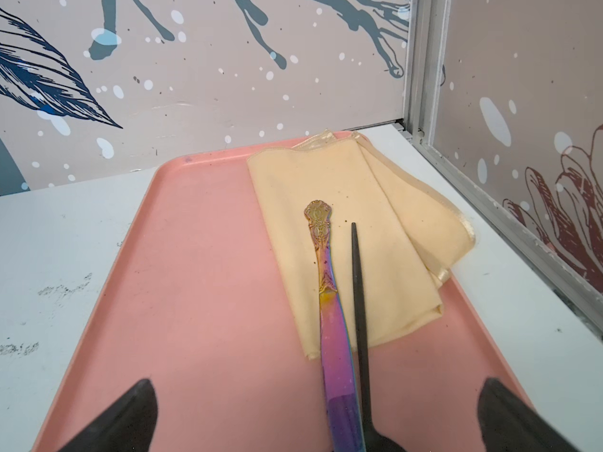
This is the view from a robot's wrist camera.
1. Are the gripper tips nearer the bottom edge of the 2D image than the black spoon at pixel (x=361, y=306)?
yes
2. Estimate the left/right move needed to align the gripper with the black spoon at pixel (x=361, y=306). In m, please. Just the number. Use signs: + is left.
-0.030
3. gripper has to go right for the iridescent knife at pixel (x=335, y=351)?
yes
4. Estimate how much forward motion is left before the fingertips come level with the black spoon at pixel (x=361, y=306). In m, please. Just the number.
0.115
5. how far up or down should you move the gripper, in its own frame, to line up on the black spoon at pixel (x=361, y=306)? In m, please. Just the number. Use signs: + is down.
0.071
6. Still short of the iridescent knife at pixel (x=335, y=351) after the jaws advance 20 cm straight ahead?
no
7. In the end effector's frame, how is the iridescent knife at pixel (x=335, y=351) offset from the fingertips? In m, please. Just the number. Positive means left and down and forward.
-0.011, 0.080, 0.085
